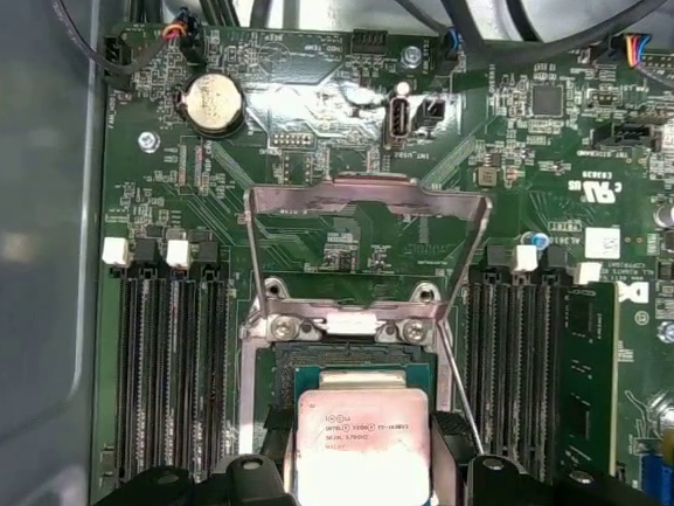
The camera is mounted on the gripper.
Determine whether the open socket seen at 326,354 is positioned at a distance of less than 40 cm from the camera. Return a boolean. true
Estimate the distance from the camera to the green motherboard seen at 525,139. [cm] 17.3 cm
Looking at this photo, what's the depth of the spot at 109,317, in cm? 16.4 cm
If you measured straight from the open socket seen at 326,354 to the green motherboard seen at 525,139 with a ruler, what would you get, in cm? 10.8 cm
